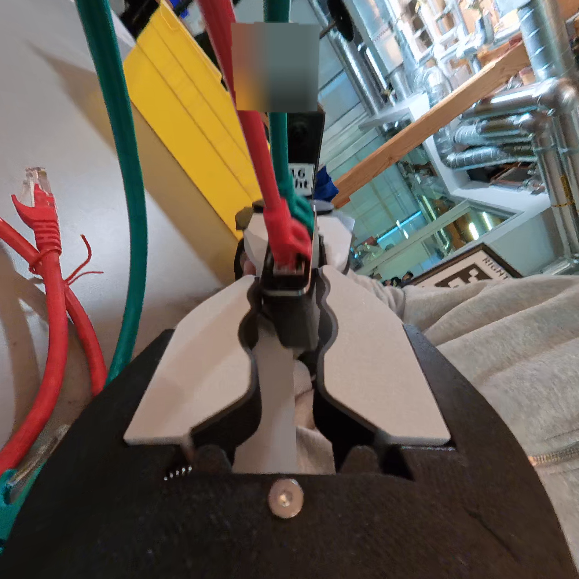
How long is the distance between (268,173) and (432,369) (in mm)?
81

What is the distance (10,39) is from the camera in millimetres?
227

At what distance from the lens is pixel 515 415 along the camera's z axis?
0.251 metres

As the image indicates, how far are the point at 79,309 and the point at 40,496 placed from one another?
0.095 m

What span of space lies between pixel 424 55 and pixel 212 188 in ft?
15.111

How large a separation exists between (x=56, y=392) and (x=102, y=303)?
0.060 m

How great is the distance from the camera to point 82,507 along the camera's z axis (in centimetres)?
5.2

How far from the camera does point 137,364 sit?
81mm

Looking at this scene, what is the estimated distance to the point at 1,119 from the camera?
0.171 metres

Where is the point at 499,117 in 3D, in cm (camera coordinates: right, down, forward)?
(187.6, -152.6, 266.4)

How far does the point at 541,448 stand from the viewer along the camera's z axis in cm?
23.1

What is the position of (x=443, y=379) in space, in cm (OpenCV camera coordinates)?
(4.0, 2.3, 7.5)

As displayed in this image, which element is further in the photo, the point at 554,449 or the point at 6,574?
the point at 554,449

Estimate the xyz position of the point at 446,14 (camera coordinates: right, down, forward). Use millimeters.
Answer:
(1840, -3215, 3531)

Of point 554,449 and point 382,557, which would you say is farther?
point 554,449

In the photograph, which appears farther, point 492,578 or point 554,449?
point 554,449

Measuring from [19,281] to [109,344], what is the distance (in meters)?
0.044

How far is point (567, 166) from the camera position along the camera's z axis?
2.241m

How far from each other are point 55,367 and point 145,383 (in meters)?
0.057

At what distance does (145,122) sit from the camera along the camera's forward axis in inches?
14.68

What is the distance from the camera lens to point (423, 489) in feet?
0.164
